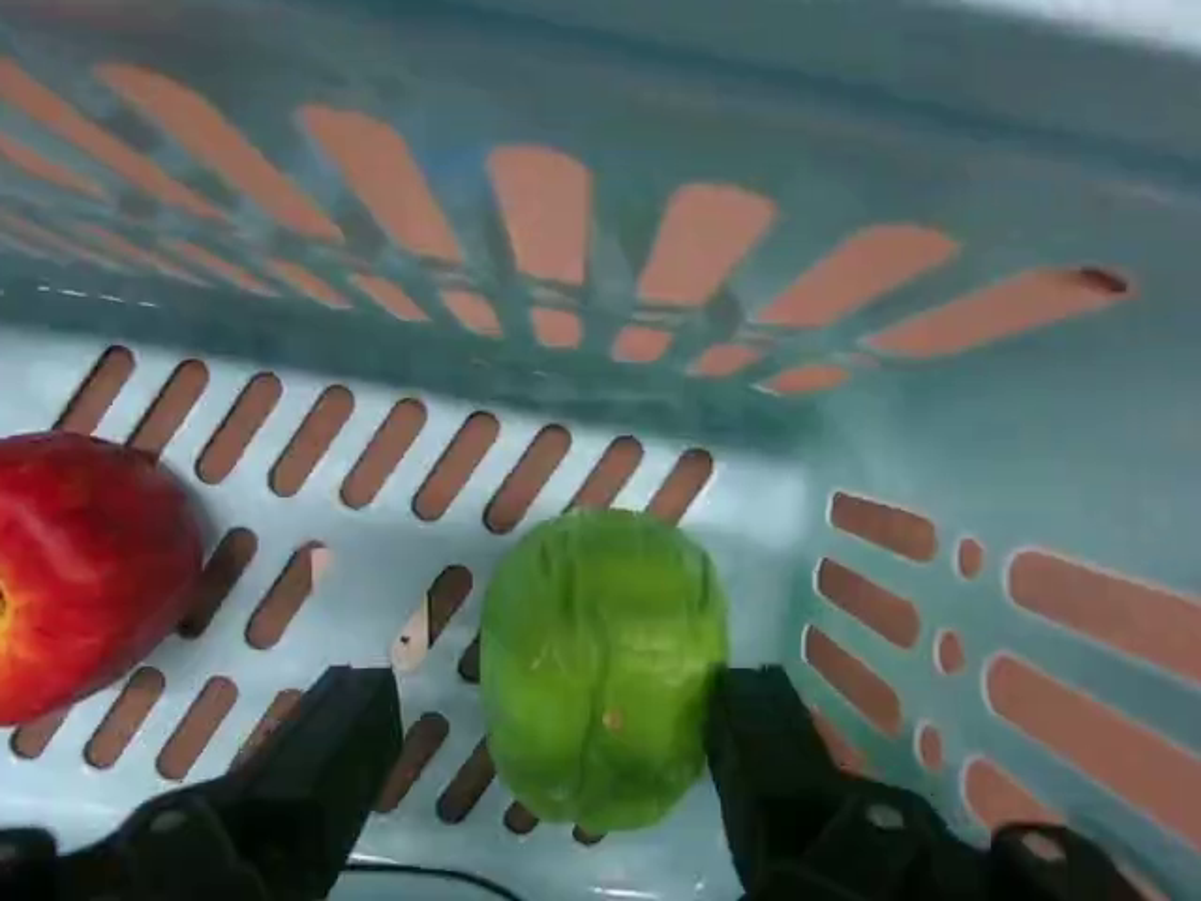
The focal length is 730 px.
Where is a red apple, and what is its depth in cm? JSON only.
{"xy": [83, 562], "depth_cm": 16.1}
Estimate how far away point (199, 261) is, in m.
0.162
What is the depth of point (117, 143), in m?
0.094
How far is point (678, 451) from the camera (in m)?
0.220
